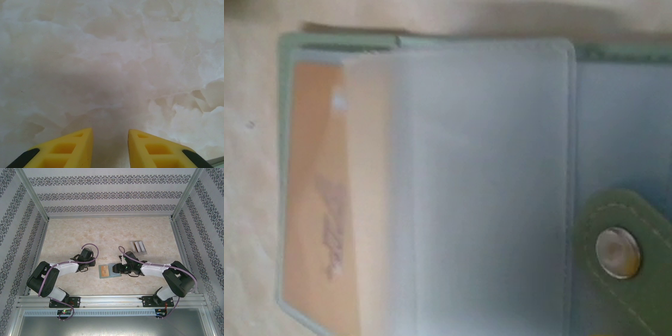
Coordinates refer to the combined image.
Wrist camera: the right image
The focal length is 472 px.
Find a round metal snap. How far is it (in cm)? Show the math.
Position in the image: (618, 252)
Opposite edges: (606, 229), (631, 278)
Size in the image = √((631 - 606)² + (278 - 229)²) = 55 px
Actual size ≈ 1.0 cm
Distance from the camera = focal length · actual size / size in the image = 472 · 1.0 / 55 = 8.6 cm
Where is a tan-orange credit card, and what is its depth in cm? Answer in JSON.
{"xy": [315, 201], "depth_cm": 16.4}
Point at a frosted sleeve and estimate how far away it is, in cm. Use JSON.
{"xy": [458, 250], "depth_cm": 11.8}
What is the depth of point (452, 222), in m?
0.118
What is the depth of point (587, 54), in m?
0.101
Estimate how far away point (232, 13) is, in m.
0.203
